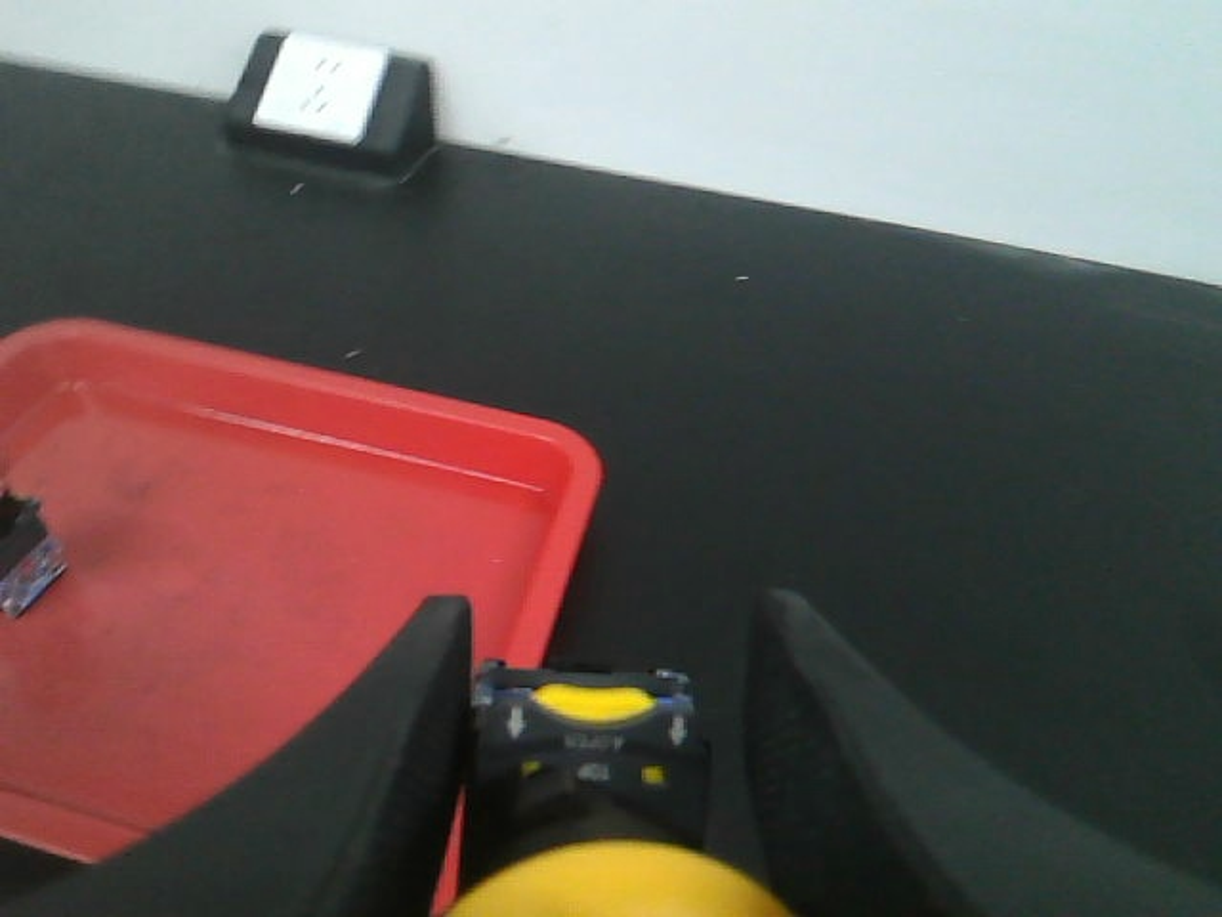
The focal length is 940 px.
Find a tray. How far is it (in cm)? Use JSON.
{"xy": [256, 514], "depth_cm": 47.7}
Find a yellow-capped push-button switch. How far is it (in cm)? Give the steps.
Position in the image: (592, 705)
Endpoints: (535, 702), (651, 706)
Span in the image = √((651 - 535)² + (706 - 702)²) = 116 px
Real span ≈ 1.4 cm
Depth = focal length × real span / span in the image = 940 × 1.4 / 116 = 11.3 cm
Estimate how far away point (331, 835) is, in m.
0.07
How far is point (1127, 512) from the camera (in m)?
0.54
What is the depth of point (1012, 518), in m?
0.53
